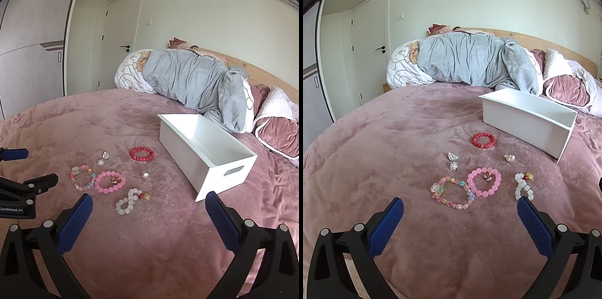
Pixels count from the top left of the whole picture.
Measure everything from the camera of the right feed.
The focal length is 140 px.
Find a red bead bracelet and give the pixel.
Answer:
(484,140)

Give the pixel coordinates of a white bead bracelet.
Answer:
[522, 188]

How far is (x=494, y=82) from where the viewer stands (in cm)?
80.0

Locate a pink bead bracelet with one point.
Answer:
[484,181]

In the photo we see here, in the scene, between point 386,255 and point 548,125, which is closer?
point 386,255

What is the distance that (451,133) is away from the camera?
16.85 inches

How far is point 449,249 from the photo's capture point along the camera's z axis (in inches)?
6.91

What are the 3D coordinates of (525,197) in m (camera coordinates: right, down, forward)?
(0.059, 0.038, 0.099)

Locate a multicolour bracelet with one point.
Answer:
[451,192]

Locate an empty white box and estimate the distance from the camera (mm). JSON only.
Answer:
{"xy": [529, 121], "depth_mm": 327}

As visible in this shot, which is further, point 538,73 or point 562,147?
point 538,73

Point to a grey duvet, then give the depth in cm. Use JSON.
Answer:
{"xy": [473, 61], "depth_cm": 78.9}

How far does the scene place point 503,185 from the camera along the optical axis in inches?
10.26

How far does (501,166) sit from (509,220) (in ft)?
0.44

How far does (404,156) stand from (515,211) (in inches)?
11.14

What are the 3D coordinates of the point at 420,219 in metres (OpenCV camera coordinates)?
(-0.055, 0.118, 0.214)

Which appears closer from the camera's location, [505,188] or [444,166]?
[505,188]

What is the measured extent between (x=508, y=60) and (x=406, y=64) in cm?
64.9

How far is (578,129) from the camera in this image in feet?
1.48

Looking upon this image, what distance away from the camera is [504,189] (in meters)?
0.25

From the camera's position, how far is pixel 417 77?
87.5 centimetres

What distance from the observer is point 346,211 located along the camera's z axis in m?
0.21

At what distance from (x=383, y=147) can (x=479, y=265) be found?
1.214ft
